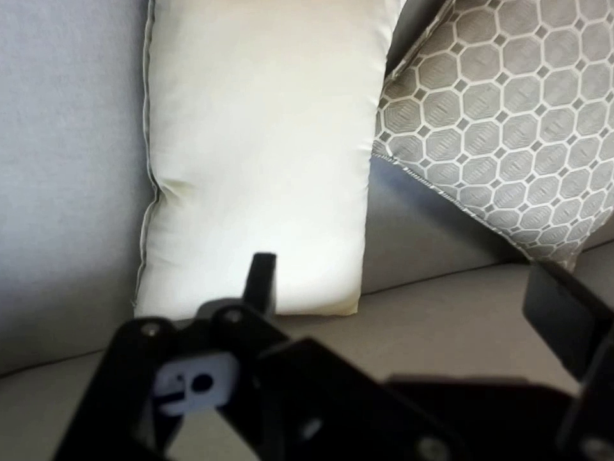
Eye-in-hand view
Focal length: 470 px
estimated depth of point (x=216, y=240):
502 millimetres
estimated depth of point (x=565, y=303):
137 millimetres
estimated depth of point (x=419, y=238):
714 millimetres
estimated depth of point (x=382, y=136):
576 millimetres
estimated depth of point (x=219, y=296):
525 millimetres
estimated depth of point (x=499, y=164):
579 millimetres
